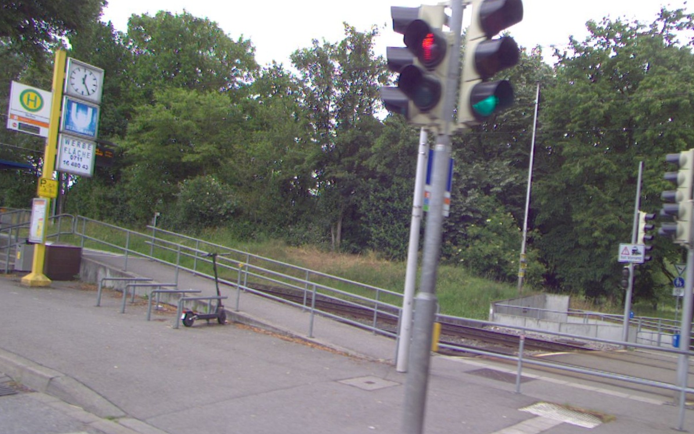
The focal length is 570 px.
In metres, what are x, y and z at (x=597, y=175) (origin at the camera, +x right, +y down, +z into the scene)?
(10.48, -1.72, 23.20)

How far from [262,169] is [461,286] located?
1360 centimetres

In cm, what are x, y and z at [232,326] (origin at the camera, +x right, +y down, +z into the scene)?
(-208, 194, 1070)

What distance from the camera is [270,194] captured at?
3178 centimetres

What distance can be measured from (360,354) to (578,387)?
11.8ft

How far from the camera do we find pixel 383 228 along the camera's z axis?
24835 millimetres

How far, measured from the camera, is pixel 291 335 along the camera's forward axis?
400 inches

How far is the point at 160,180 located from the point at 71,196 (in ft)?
40.2

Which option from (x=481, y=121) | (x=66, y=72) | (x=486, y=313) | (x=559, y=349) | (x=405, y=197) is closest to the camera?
(x=481, y=121)

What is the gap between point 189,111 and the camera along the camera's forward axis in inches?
1390

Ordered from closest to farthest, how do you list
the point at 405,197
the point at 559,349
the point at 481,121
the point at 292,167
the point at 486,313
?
the point at 481,121 < the point at 559,349 < the point at 486,313 < the point at 405,197 < the point at 292,167

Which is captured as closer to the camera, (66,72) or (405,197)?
(66,72)

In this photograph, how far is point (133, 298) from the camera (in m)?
12.2

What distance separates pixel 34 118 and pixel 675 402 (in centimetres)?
1310

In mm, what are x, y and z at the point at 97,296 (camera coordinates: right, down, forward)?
(-5204, 1632, 12752)

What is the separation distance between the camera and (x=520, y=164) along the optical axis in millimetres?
28352

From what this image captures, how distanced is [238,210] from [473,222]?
1378 cm

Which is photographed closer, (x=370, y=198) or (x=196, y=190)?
(x=370, y=198)

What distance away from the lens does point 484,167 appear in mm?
27577

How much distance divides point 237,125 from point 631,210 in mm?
23131

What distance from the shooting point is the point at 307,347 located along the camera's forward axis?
9.57m

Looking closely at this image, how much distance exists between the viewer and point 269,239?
100 feet

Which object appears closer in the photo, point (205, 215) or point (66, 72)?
point (66, 72)
